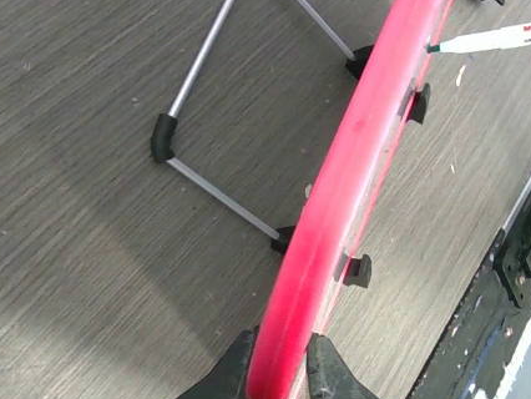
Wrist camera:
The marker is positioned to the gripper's right.
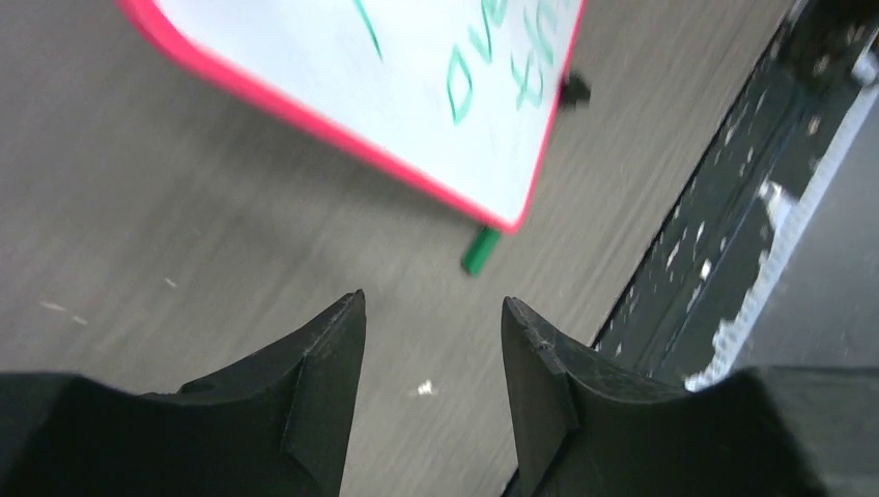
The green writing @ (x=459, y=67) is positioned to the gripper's right.
